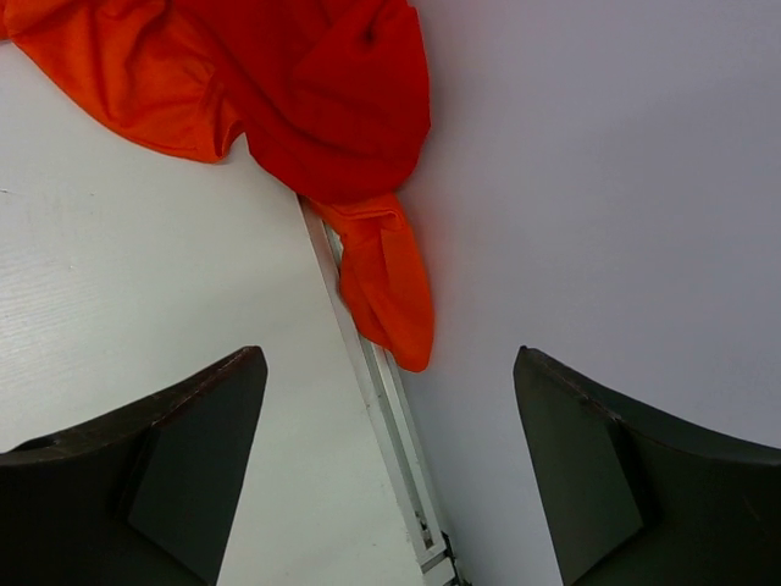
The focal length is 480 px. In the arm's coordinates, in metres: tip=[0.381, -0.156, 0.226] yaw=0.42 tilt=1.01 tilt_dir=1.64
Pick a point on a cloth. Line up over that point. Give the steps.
Cloth: pixel (321, 78)
Going straight down, the gripper lands at: (243, 339)
Offset right in the picture ≈ 0.022 m
Offset up in the picture ≈ 0.151 m
Picture right, in the arm's axes = (cos(yaw), sin(yaw)) = (cos(0.42), sin(0.42)) = (0.913, 0.408)
Picture up, in the arm's axes = (-sin(yaw), cos(yaw)) = (-0.408, 0.913)
Move = offset right × picture right + offset up × picture up = 0.022 × (0.913, 0.408) + 0.151 × (-0.408, 0.913) = (-0.042, 0.147) m
New position = tip + move = (0.381, -0.156) + (-0.042, 0.147) = (0.339, -0.009) m
Distance to move = √((-0.042)² + 0.147²) = 0.153 m
Lined up to begin with (within 0.02 m)? 0.153 ≥ 0.02, so no
